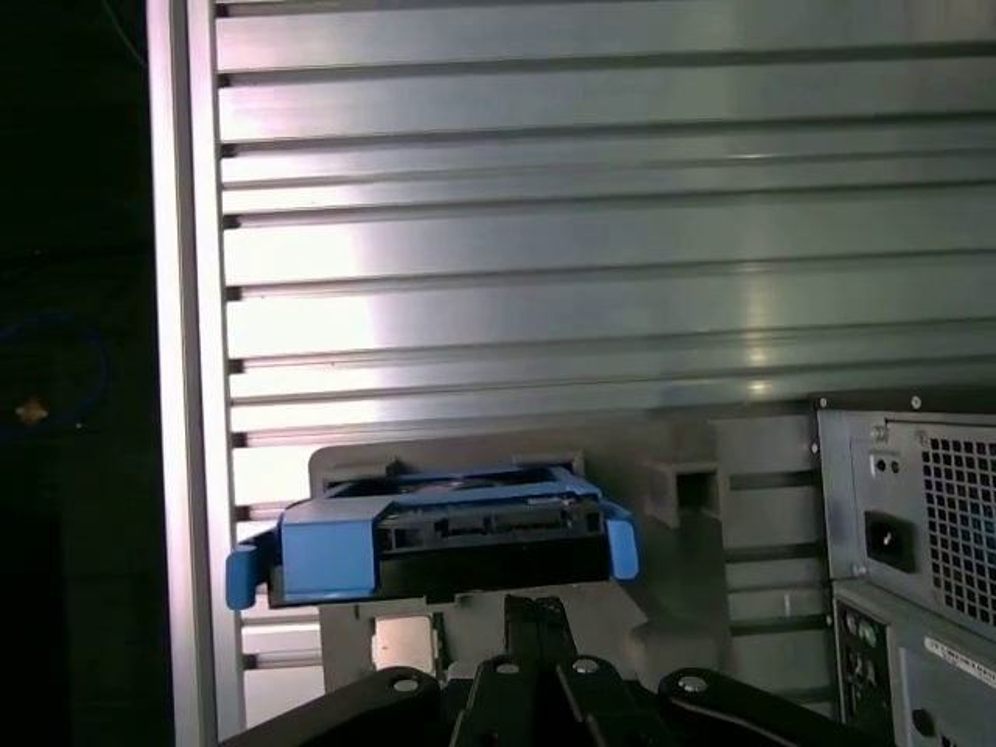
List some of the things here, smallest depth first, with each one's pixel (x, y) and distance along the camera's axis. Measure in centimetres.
blue hard drive caddy: [391, 536], 18.0 cm
metal computer case: [937, 679], 25.2 cm

